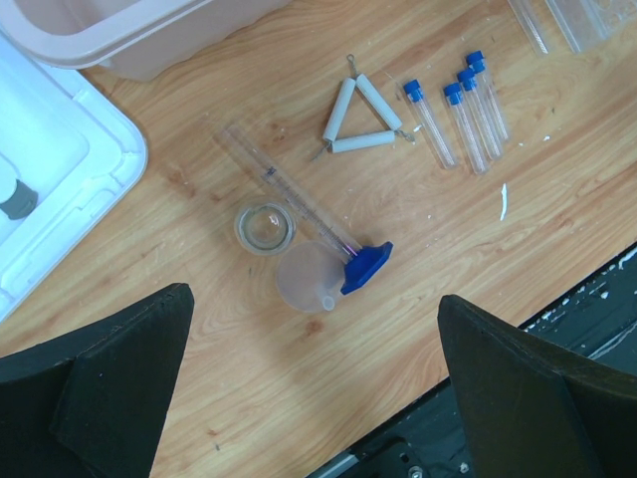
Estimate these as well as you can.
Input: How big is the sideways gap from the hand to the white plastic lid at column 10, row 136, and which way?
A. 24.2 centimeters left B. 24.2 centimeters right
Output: A
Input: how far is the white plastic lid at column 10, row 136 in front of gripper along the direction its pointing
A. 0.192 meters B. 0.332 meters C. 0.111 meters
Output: A
